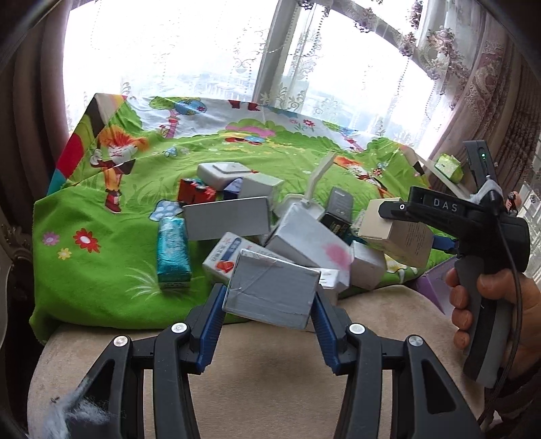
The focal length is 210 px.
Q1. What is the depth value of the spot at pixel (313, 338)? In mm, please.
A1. 140

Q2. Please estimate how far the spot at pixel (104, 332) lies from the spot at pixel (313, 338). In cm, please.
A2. 17.8

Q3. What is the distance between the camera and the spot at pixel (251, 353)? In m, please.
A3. 0.130

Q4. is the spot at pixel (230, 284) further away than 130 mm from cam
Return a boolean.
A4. False

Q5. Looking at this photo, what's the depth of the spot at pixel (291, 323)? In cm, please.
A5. 9.3

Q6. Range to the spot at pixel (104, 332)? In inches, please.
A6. 4.9

